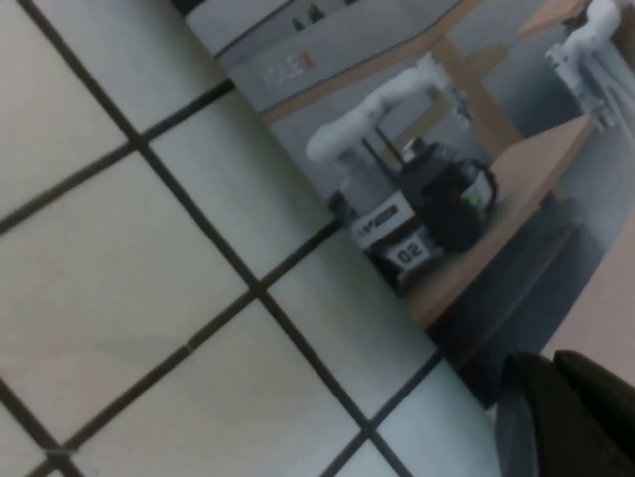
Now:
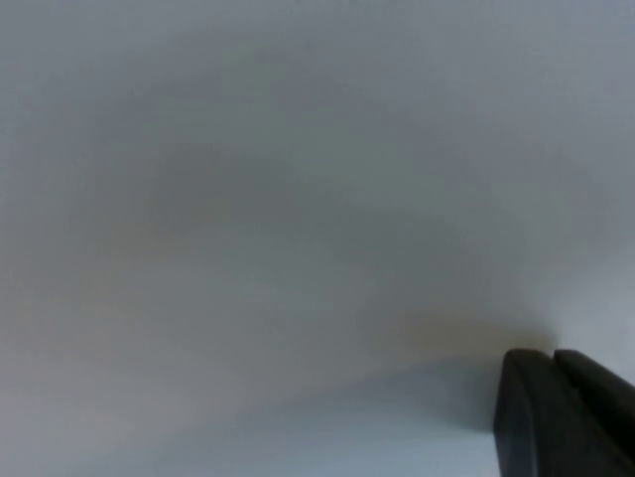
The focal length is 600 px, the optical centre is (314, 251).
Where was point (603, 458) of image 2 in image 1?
on the gripper
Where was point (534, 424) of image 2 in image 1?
on the gripper
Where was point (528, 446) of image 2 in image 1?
on the gripper
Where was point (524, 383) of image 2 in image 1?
on the gripper
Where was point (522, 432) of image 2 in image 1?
on the gripper
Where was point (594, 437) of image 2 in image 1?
on the gripper
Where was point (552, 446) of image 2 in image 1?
on the gripper
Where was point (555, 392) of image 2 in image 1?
on the gripper
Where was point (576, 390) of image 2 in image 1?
on the gripper
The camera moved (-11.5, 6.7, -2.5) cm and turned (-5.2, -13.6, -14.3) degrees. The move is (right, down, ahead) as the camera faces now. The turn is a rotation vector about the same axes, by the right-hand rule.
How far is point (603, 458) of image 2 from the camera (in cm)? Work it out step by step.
Same point in image 1: it moves with the camera, so can't triangulate
Depth ≈ 7.7 cm
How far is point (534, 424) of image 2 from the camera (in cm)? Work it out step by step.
Same point in image 1: it moves with the camera, so can't triangulate
Depth ≈ 8.8 cm
